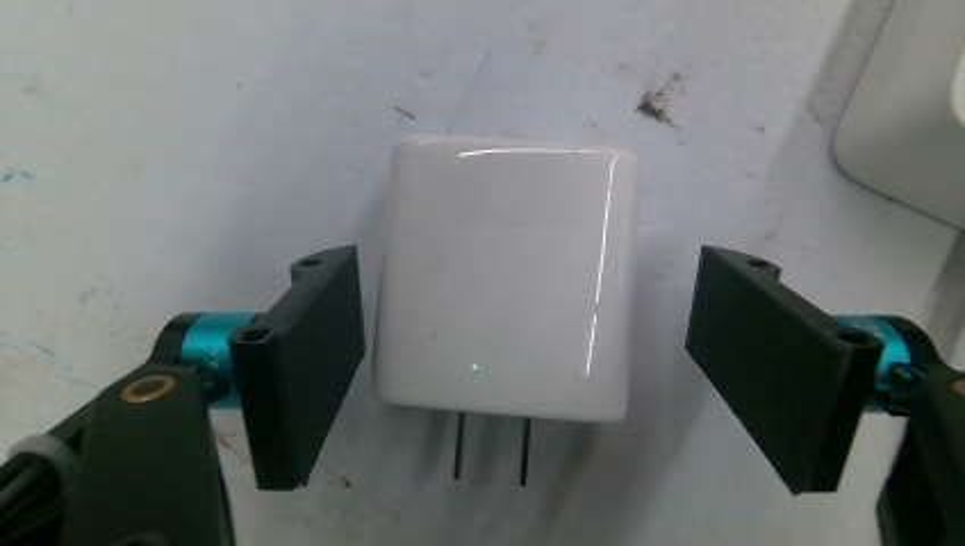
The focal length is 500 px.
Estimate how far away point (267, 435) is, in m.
0.07
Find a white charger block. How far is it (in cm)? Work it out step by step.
Pixel: (508, 294)
Edge pixels: (498, 412), (517, 142)
Apparent size = √((517 - 498)² + (412 - 142)²) = 271 px
Physical size ≈ 4.9 cm
Distance from the camera = focal length × physical size / apparent size = 500 × 4.9 / 271 = 9.0 cm
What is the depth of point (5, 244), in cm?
11.6
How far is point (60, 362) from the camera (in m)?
0.11
